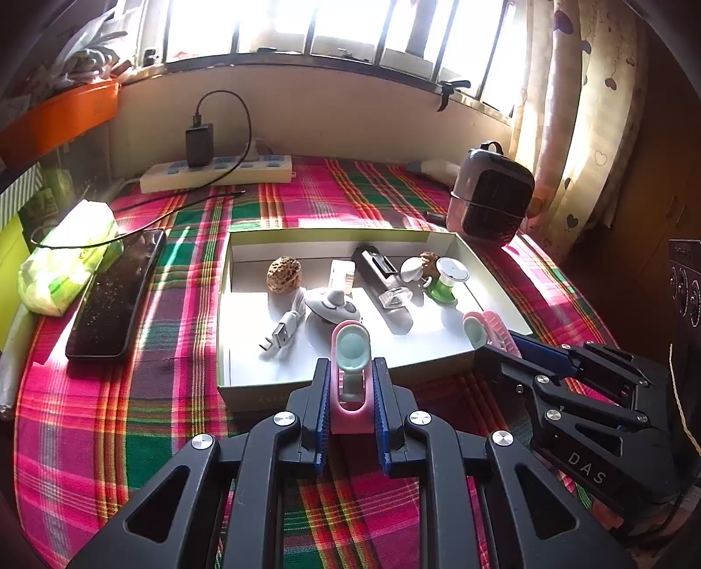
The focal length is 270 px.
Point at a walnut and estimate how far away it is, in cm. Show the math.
Location: (283, 277)
Opposite edges: (283, 256), (283, 293)
Apparent size = 293 - 256 = 37 px
Real size ≈ 2.9 cm
Depth = focal length * real size / apparent size = 270 * 2.9 / 37 = 21.2 cm
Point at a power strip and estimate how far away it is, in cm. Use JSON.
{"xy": [271, 168], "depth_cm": 36.3}
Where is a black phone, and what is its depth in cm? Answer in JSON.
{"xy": [130, 269], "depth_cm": 19.2}
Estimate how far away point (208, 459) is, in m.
0.057
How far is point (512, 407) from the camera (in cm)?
18.3
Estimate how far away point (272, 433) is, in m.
0.071
